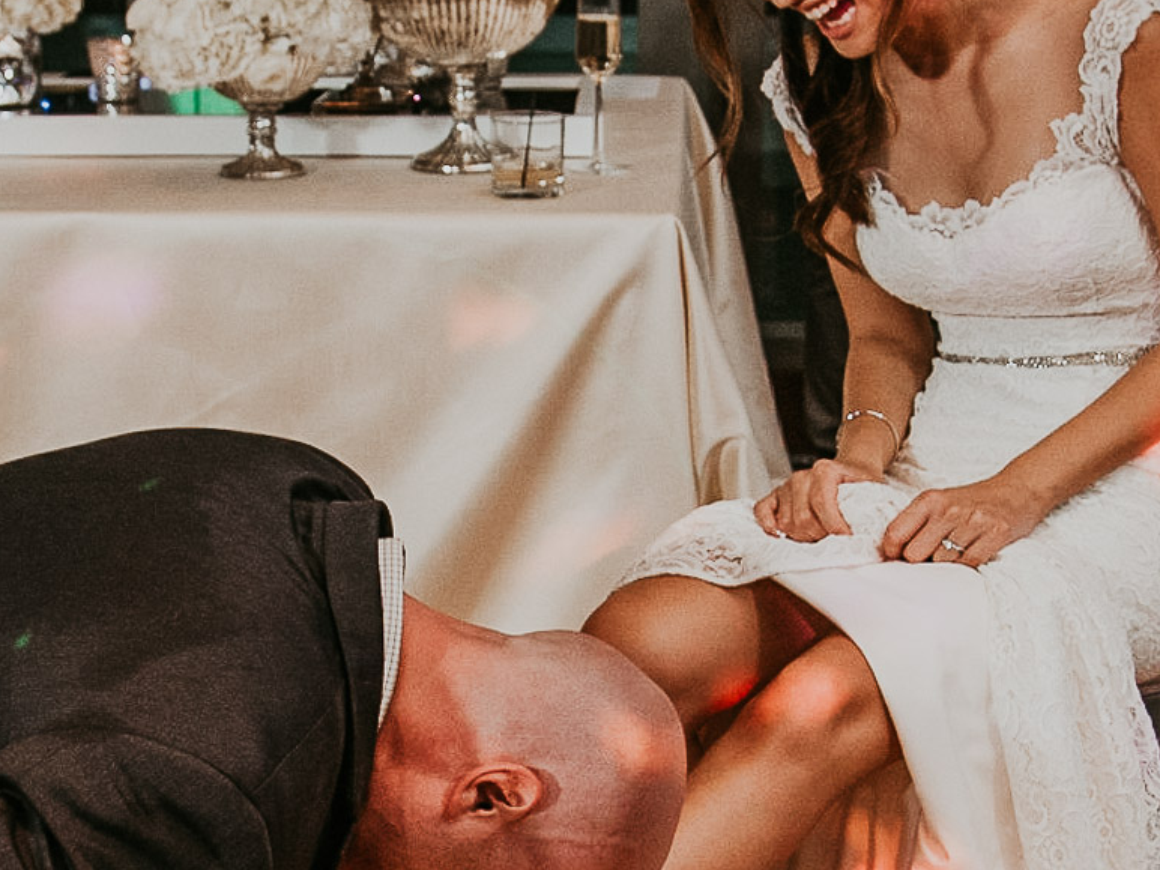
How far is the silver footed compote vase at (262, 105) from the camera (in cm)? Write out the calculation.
Opposite edges: (270, 48), (270, 180)
Physical span ≈ 13.8 cm
Span in pixels = 180 − 48 = 132 px
Focal length ≈ 2500 px
Distance from the camera = focal length × physical span / span in pixels = 2500 × 13.8 / 132 = 261.4 cm
